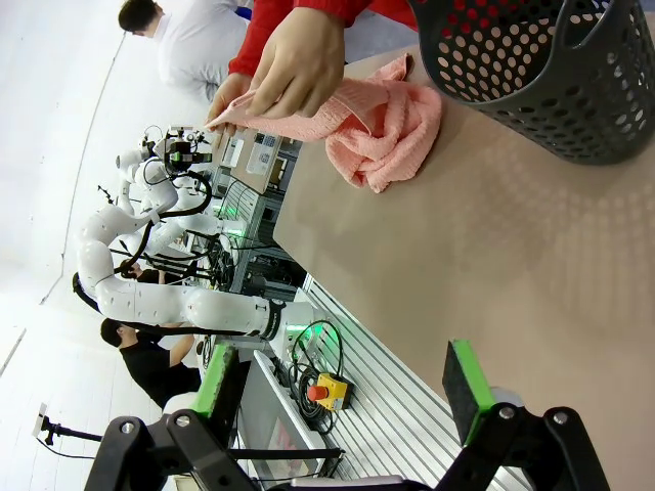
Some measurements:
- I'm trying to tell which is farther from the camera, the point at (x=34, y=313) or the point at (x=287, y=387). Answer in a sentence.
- Depth comparison of the point at (x=34, y=313) and the point at (x=287, y=387): the farther is the point at (x=34, y=313).
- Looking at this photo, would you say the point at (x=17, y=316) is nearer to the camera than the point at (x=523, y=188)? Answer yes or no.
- no
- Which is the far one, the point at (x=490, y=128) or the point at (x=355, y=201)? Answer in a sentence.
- Comparing how far the point at (x=490, y=128) and the point at (x=355, y=201) are from the camera, the farther is the point at (x=355, y=201).
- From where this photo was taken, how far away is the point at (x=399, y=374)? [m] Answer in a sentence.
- In this image, the depth of the point at (x=399, y=374) is roughly 0.763 m.
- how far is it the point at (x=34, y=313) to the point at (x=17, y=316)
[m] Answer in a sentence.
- The distance separating the point at (x=34, y=313) and the point at (x=17, y=316) is roughly 0.204 m.
